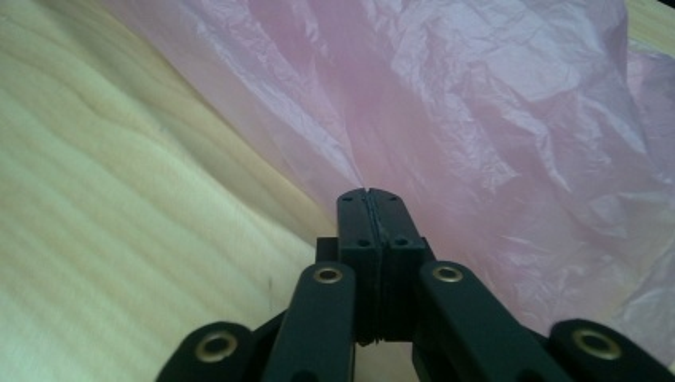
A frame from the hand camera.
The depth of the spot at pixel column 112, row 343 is 3.8 in.
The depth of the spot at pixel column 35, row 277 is 4.0 in.
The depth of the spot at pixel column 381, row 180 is 5.3 in.
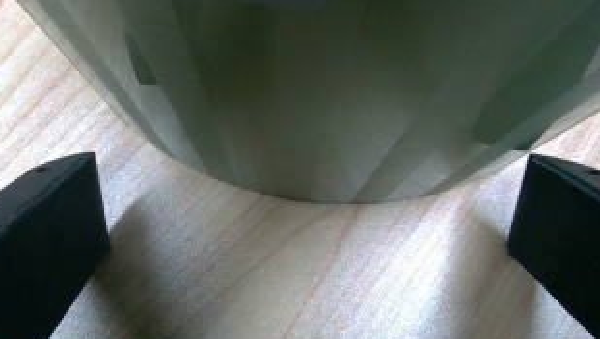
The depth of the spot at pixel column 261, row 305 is 3.5 in.
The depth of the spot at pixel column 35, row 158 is 3.9 in.
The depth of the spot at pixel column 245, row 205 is 3.9 in.
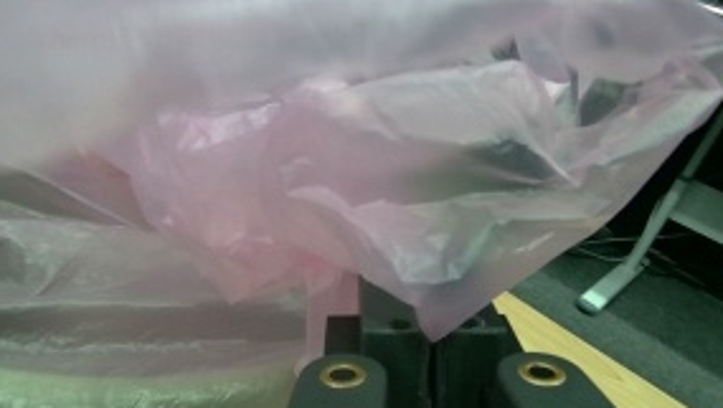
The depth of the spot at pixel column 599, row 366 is 17.6 in.
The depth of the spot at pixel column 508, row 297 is 19.9 in.
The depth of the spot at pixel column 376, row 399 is 2.5 in.
